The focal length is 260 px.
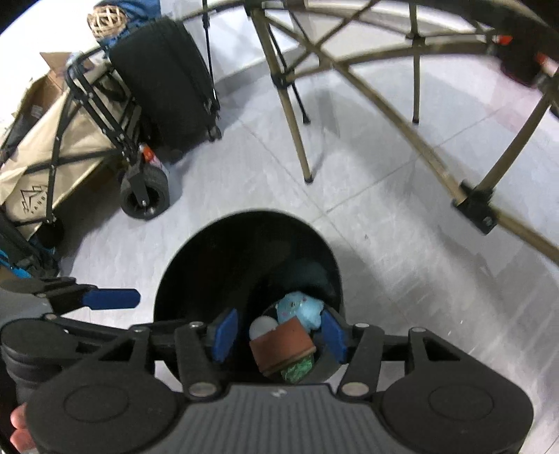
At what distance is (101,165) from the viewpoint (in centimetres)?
63.0

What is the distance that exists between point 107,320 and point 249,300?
1.741ft

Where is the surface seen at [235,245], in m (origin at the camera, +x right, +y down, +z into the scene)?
(-0.062, -0.009, 0.355)

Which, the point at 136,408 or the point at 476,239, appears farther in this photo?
the point at 476,239

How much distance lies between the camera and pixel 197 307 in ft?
1.148

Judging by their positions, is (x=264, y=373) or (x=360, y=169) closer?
(x=264, y=373)

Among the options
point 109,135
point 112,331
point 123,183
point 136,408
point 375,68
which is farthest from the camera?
point 375,68

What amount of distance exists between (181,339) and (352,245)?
0.504 m

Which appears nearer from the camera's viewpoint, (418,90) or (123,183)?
(418,90)

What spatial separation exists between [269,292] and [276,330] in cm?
8.1

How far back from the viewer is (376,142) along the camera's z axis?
671mm

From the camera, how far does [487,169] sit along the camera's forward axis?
1.703 feet

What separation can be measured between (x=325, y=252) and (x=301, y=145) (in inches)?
14.87

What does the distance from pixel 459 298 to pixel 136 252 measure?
34.97 inches

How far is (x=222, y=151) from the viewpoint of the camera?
858 mm

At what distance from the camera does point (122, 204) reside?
703 mm

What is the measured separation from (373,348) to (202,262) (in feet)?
0.970

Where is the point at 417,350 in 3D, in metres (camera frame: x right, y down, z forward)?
(0.044, 0.032, 0.071)

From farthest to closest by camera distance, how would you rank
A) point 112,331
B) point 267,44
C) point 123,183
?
point 123,183 > point 267,44 > point 112,331

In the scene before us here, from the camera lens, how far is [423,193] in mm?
551

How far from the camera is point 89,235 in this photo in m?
0.911

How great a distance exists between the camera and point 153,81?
626mm

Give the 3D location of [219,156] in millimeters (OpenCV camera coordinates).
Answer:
(-214, -329, 846)
